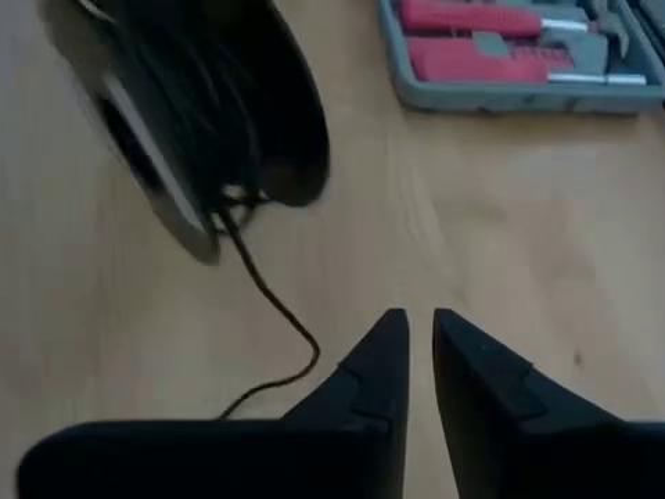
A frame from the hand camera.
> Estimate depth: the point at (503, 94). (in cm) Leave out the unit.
27.1
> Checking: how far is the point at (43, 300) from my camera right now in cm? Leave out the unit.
21.2
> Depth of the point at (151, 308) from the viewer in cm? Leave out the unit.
21.5
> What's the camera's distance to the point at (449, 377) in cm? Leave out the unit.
8.6
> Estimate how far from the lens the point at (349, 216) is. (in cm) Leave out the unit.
24.7
